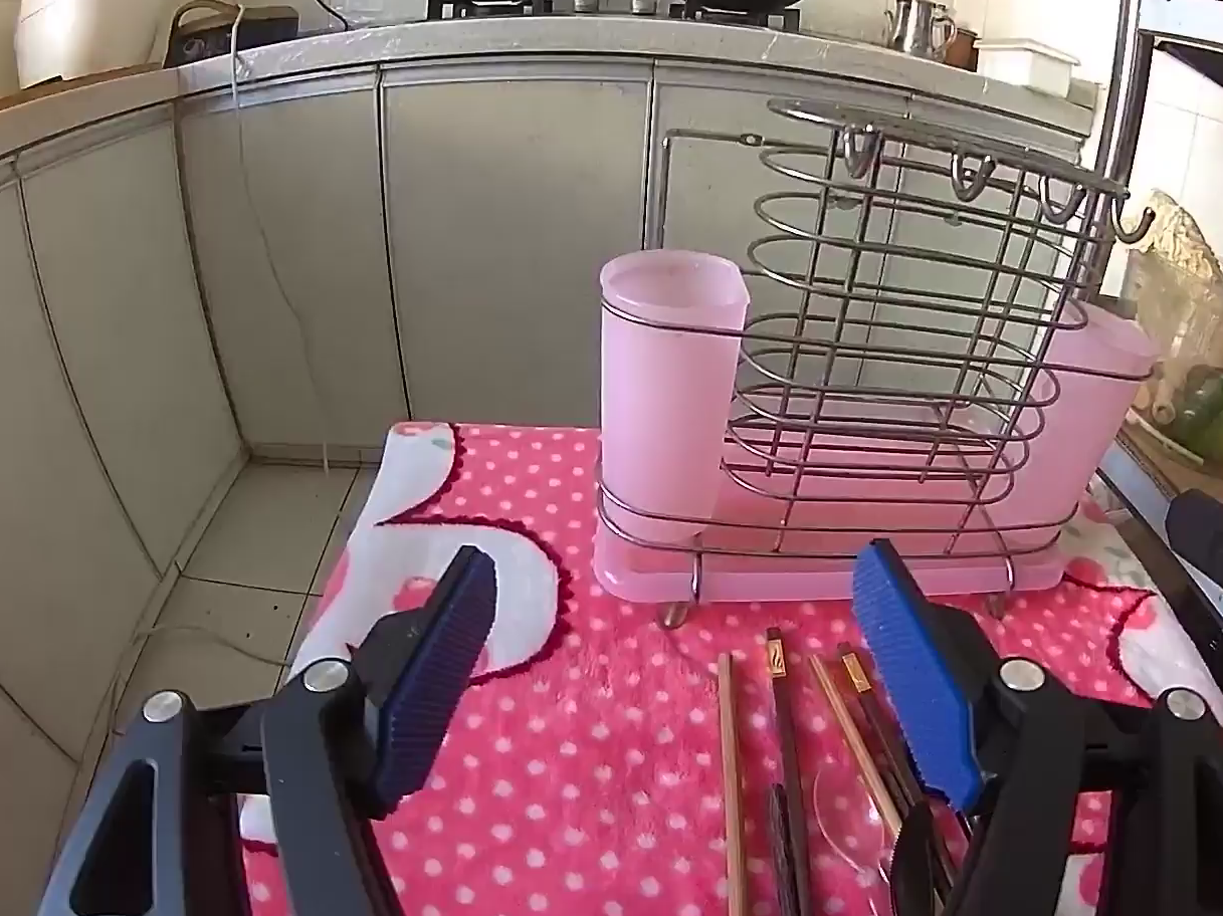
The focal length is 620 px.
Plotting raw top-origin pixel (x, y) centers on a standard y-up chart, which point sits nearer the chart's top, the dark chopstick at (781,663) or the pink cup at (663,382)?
the dark chopstick
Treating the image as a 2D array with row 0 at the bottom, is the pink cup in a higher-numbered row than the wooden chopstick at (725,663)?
yes
